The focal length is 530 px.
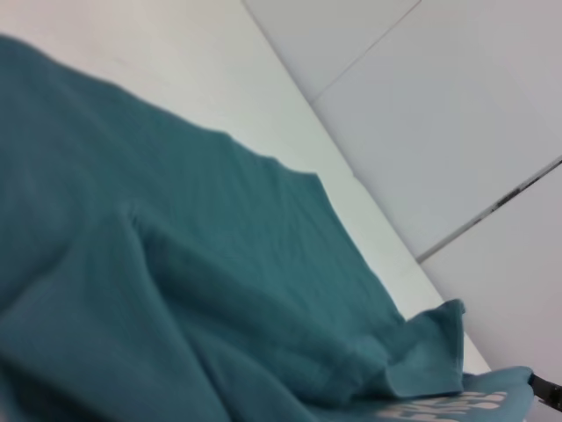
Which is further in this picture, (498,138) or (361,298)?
(498,138)

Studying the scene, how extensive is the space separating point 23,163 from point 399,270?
628 mm

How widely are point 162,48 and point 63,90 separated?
9.77 inches

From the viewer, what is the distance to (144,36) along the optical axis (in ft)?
1.974

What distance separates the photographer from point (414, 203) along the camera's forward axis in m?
0.964

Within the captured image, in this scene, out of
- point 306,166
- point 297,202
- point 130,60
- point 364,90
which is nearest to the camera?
point 130,60

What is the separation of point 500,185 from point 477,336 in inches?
9.88

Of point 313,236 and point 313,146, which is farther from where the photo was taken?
point 313,146

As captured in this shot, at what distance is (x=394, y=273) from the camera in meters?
0.785

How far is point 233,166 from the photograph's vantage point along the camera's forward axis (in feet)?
1.808

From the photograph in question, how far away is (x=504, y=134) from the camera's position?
0.896m

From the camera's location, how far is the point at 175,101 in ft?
1.805

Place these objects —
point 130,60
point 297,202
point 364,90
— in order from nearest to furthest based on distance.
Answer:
point 130,60, point 297,202, point 364,90

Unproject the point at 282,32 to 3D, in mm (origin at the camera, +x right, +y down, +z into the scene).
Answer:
(16, -388, 1148)

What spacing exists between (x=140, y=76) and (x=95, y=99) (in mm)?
111

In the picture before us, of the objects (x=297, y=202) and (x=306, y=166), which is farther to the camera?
(x=306, y=166)

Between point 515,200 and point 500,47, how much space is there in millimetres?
261

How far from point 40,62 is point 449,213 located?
723 millimetres

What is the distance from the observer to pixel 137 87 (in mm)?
501

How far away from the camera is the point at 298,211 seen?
0.607 metres

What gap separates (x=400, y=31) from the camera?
1008mm

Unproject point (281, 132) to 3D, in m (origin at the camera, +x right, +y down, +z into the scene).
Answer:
(0.010, -0.123, 0.796)

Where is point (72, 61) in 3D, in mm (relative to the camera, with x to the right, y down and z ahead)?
(-163, -124, 435)
